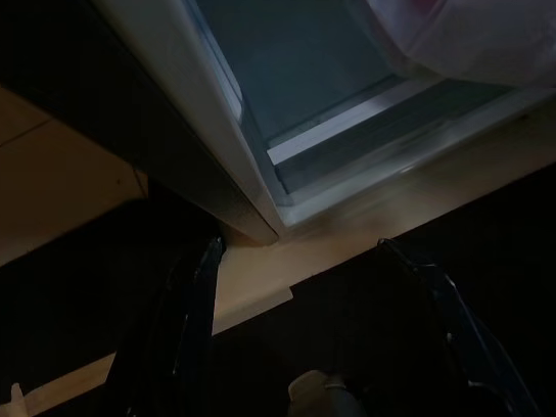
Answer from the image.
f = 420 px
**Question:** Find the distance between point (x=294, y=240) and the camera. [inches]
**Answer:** About 23.0 in from the camera.

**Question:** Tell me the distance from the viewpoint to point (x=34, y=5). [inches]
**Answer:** Around 2.4 in.

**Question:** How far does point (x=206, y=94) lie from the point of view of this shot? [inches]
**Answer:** Point (x=206, y=94) sits about 4.7 in away.

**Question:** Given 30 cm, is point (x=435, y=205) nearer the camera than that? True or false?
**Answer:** False

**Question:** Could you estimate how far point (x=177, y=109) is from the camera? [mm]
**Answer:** Estimated at 114 mm.

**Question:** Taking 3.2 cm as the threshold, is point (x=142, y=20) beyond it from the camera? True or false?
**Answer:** True

